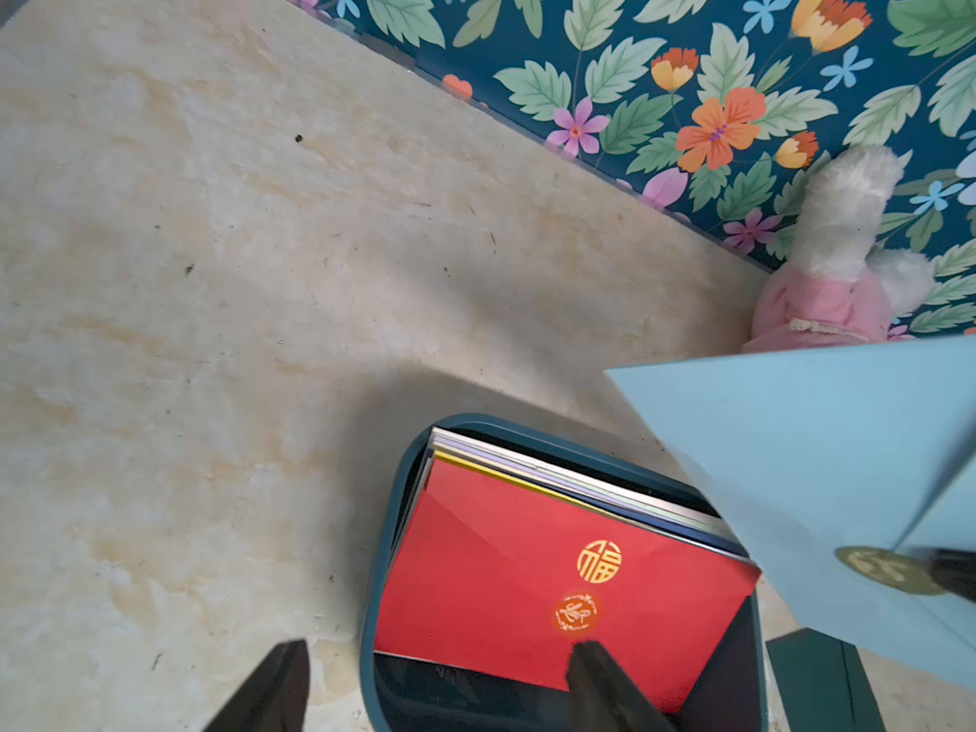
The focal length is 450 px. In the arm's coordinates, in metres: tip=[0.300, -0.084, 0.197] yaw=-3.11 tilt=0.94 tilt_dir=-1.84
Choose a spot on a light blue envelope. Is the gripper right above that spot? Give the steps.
Light blue envelope: at (835, 455)
Going straight down, the gripper lands at: (325, 636)
Gap right in the image ≈ 0.100 m
Gap up in the image ≈ 0.045 m
Image right, in the arm's axes = (cos(yaw), sin(yaw)) = (cos(-3.11), sin(-3.11)) = (-1.000, -0.032)
Image up, in the arm's axes = (-sin(yaw), cos(yaw)) = (0.032, -1.000)
Move = gap right × image right + gap up × image up = 0.100 × (-1.000, -0.032) + 0.045 × (0.032, -1.000) = (-0.099, -0.048) m
Goal = tip + move = (0.300, -0.084) + (-0.099, -0.048) = (0.201, -0.132) m
Distance to move = √((-0.099)² + (-0.048)²) = 0.110 m
Lined up (within 0.02 m)? 0.110 ≥ 0.02, so no
